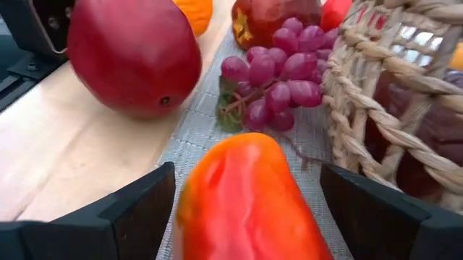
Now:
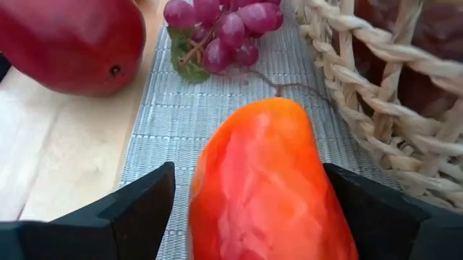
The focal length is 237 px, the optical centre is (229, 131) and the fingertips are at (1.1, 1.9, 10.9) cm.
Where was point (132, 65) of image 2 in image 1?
[179, 100]
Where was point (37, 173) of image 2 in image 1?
[50, 177]
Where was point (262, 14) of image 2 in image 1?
[308, 91]
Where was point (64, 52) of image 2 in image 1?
[131, 74]
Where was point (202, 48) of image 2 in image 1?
[244, 103]
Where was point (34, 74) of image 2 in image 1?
[92, 83]
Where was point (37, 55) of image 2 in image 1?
[106, 69]
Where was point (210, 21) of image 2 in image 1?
[258, 83]
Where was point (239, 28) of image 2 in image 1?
[286, 97]
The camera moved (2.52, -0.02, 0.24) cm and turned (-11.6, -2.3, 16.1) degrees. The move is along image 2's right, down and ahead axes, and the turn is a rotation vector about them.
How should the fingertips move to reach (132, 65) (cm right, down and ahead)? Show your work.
Same point in image 1: (179, 100)
Lens distortion: small
Corrected for the turn = (179, 100) rotated by (11.6, 2.3, -16.1) degrees = (173, 65)
Parallax in x = 173 − 132 = 41 px
Pixels from centre = 173 − 229 = -56 px
Depth = (focal length × move right − pixels from centre × move ahead) / parallax = (237 × 2.52 − (-56) × 0.24) / 41 = (597.24 − (-13.44)) / 41 = 610.68 / 41 = 14.9 cm
Right of the camera = (x − centre x) × depth / focal length = (132 − 229) × 14.9 / 237 = -6.1 cm
Down from the camera = (y − centre y) × depth / focal length = (65 − 131) × 14.9 / 237 = -4.1 cm
Offset = (right, down, depth) − fingertips = (-6.1, -4.1, 14.9) − (1.1, 1.9, 10.9) = (-7.2, -6.0, 4.0) cm
If I closed now, would that point be between the fingertips? no
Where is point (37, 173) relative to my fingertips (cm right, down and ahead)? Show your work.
Same point in image 1: (50, 177)
Lens distortion: small
Corrected for the turn = (50, 177) rotated by (11.6, 2.3, -16.1) degrees = (82, 172)
Parallax in x = 82 − 37 = 45 px
Pixels from centre = 82 − 229 = -147 px
Depth = (focal length × move right − pixels from centre × move ahead) / parallax = (237 × 2.52 − (-147) × 0.24) / 45 = (597.24 − (-35.28)) / 45 = 632.52 / 45 = 14.1 cm
Right of the camera ≈ -11.6 cm
Down from the camera ≈ 2.5 cm
Offset = (right, down, depth) − fingertips = (-11.6, 2.5, 14.1) − (1.1, 1.9, 10.9) = (-12.7, 0.6, 3.2) cm
If I closed now, would that point be between the fingertips? no
